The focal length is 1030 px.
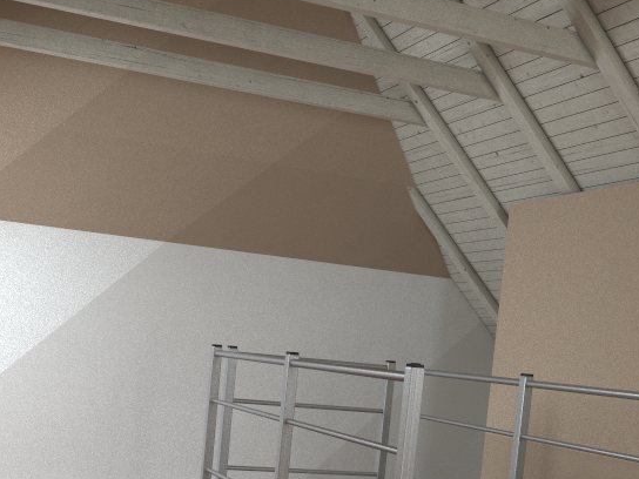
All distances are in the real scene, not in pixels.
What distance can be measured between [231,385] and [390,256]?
1.92m

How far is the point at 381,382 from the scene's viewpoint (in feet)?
18.0

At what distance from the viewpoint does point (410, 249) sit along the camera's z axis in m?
5.50

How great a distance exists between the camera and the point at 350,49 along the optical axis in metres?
3.96

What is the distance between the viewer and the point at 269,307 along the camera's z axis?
208 inches

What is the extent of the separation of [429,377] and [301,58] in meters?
2.29

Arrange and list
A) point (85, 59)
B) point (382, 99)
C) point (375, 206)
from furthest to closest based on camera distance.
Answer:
point (375, 206) > point (382, 99) > point (85, 59)

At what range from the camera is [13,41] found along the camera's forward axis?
4.10m

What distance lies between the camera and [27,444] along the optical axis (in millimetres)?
4777

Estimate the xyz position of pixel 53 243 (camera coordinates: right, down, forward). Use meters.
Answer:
(-1.24, 0.02, 4.90)

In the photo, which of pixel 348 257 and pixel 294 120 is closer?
pixel 294 120

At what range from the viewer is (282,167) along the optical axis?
16.6 feet

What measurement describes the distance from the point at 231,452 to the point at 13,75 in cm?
203

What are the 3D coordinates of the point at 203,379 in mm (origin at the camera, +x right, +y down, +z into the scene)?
(-578, 694, 5120)

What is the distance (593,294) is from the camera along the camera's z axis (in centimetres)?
393

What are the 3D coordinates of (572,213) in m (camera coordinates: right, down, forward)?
(0.99, -0.10, 4.14)

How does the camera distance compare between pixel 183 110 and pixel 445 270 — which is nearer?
pixel 183 110

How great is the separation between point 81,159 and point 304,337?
4.68ft

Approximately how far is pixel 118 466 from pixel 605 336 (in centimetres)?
244

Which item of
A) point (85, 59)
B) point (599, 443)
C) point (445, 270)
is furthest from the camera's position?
point (445, 270)

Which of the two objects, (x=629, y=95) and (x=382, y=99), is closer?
(x=629, y=95)

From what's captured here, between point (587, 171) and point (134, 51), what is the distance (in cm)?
183

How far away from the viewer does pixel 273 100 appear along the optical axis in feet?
15.9
